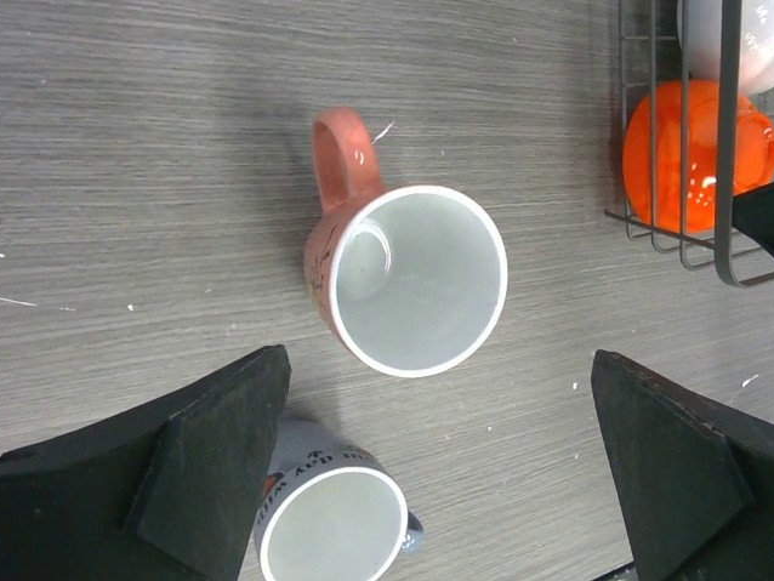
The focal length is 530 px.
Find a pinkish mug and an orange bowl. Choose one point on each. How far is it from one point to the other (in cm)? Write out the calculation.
Pinkish mug: pixel (407, 266), depth ~ 30.4 cm
Orange bowl: pixel (756, 132), depth ~ 34.3 cm
Gap in the image plane ~ 24.5 cm
Depth gap = 34.3 - 30.4 = 3.9 cm
Distance = sqrt(gap in the image plane**2 + depth gap**2) = sqrt(24.5**2 + 3.9**2) = 24.8 cm
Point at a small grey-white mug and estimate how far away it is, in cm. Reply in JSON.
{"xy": [339, 524], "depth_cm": 25.2}
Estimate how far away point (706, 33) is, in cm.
34.6
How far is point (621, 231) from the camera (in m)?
0.407
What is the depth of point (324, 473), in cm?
22.8
